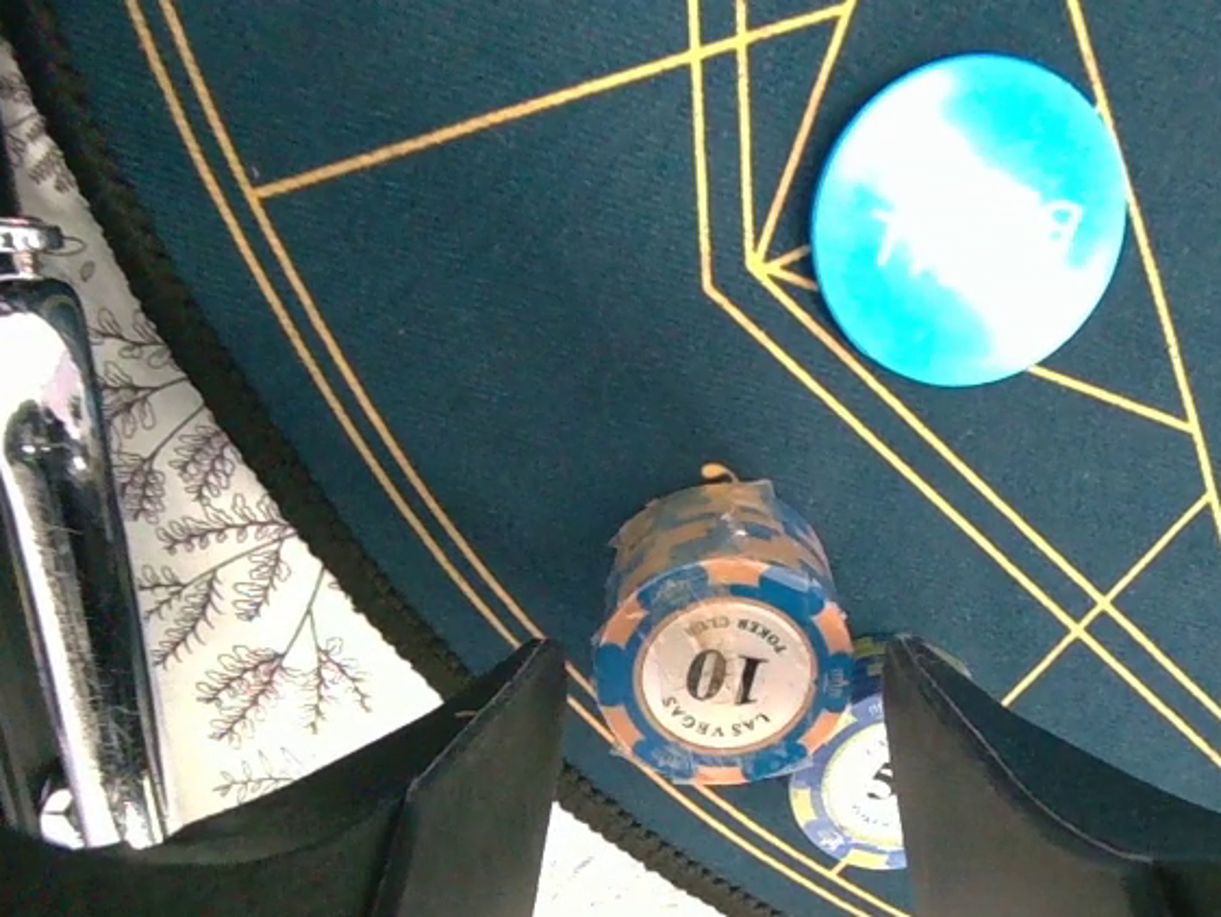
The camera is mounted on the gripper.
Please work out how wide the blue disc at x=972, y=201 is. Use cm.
4.9cm
